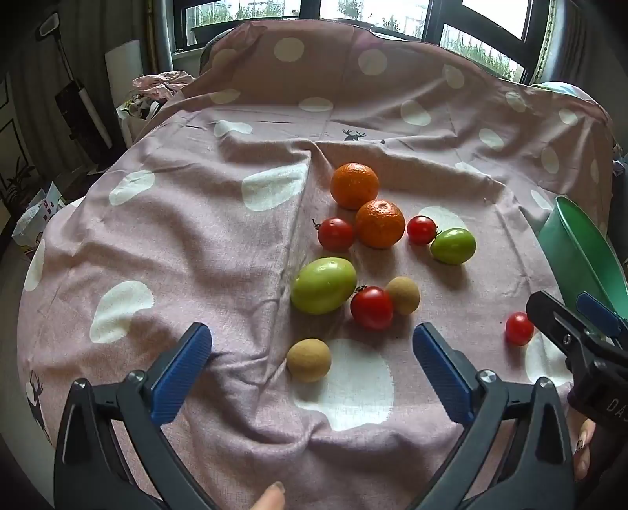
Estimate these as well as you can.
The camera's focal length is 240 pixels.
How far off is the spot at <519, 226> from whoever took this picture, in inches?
8.4
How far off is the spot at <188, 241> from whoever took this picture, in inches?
7.2
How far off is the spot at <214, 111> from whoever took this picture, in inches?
14.6
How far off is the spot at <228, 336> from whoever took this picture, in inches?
4.9
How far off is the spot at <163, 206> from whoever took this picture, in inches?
8.2
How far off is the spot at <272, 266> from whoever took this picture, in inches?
6.0
